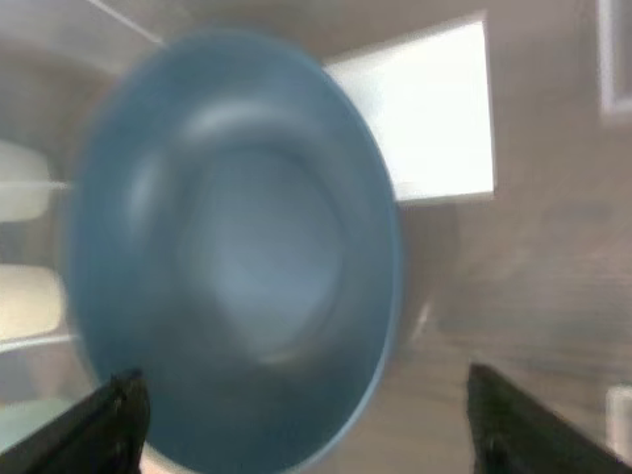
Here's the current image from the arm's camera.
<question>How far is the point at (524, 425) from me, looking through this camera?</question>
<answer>0.071m</answer>
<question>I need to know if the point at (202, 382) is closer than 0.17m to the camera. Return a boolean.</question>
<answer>false</answer>
